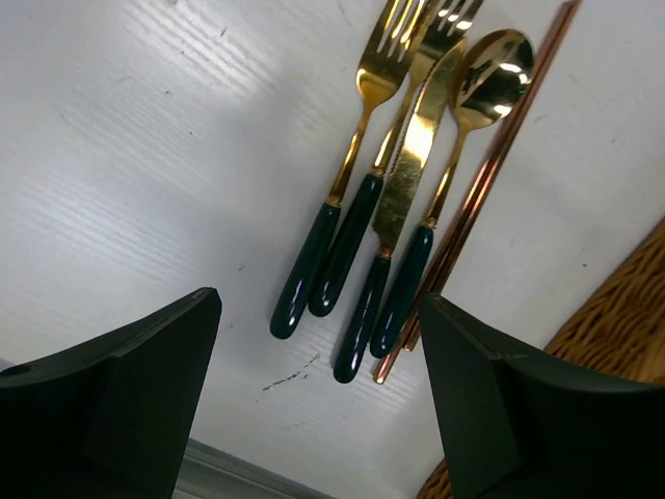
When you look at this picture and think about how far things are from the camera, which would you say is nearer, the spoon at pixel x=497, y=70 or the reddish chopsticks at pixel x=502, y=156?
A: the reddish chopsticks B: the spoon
B
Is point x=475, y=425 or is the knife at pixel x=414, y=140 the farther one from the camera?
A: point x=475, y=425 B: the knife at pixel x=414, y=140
B
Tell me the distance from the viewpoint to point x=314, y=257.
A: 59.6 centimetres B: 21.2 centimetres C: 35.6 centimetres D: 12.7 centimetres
B
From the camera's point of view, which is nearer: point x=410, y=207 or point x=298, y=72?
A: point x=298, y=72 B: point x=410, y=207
A
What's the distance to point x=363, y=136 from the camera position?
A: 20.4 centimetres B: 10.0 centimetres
A
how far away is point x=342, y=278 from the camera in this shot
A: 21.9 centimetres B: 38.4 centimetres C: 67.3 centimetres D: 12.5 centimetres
A
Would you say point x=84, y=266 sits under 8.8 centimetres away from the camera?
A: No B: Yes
A
